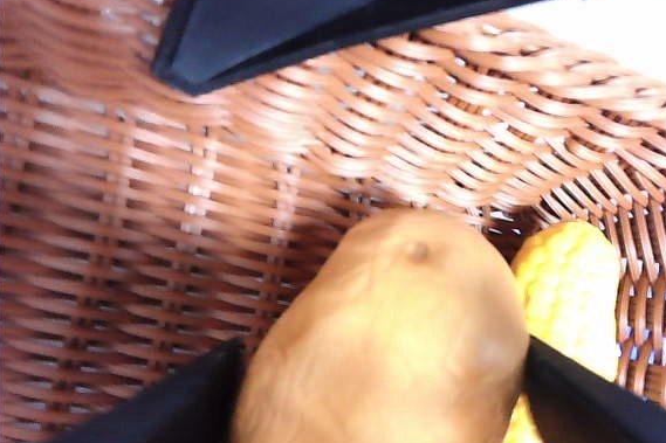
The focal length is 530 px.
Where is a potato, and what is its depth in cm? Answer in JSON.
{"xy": [383, 385], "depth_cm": 9.6}
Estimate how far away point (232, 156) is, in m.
0.160
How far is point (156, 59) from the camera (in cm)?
13.0
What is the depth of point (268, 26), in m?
0.121
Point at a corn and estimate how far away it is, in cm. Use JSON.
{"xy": [564, 267], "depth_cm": 16.0}
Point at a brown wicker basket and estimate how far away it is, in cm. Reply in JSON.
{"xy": [166, 217], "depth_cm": 15.8}
